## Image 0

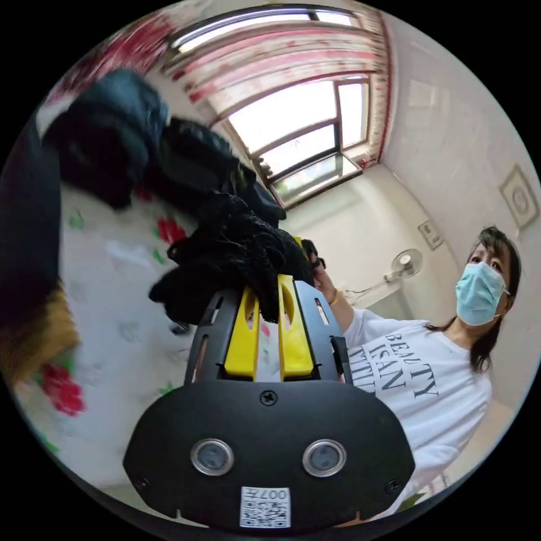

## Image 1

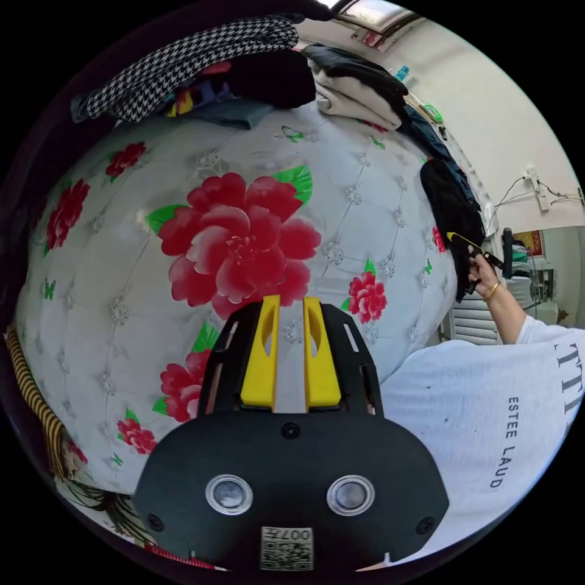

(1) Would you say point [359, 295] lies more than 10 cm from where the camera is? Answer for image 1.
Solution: Yes
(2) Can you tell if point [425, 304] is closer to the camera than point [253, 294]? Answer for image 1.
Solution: No
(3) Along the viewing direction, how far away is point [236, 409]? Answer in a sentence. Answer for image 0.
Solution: The distance between the camera and point [236, 409] comes out to 4.3 cm.
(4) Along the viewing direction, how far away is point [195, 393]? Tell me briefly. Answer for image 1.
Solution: The z-distance from the camera to point [195, 393] is 20.2 cm.
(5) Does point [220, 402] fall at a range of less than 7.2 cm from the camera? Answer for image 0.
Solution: Yes
